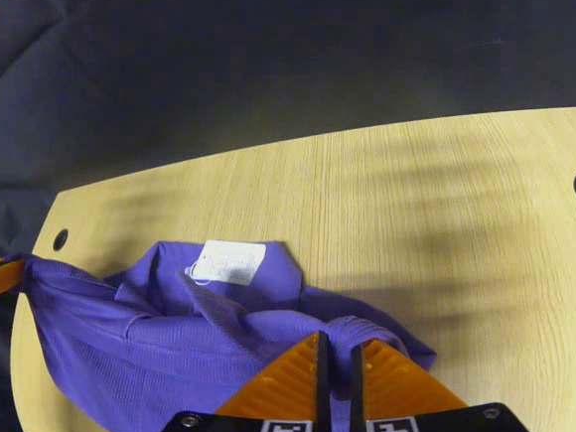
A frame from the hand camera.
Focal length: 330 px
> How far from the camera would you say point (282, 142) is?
0.426 metres
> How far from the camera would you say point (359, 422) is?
0.072 metres
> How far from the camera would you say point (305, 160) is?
0.390 metres
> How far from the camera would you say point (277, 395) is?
0.093 metres
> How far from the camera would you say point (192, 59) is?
0.264 metres
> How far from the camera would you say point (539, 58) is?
0.207 metres
